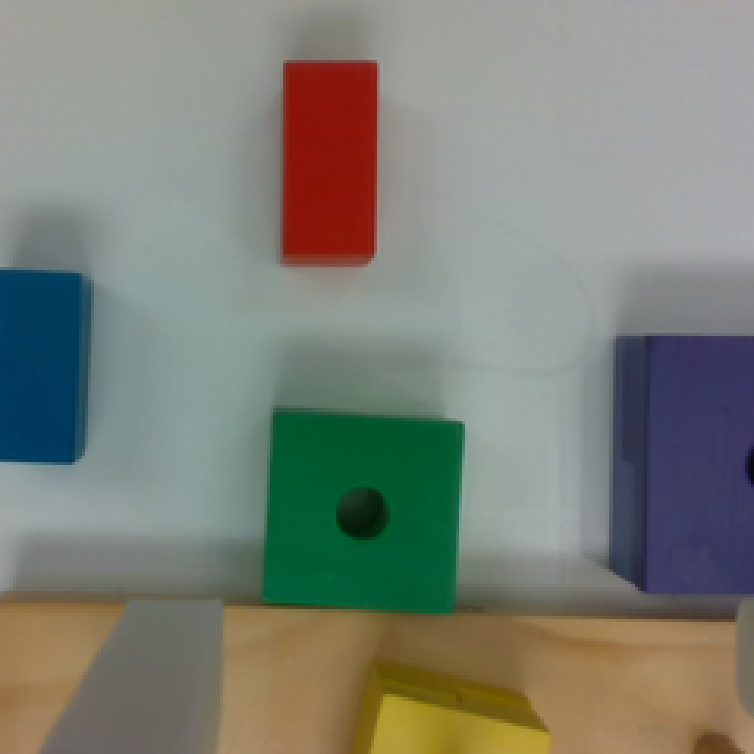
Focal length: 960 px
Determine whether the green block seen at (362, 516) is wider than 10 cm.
no
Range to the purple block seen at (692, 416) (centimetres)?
29.0 cm
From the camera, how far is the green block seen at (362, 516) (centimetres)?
30.3 cm
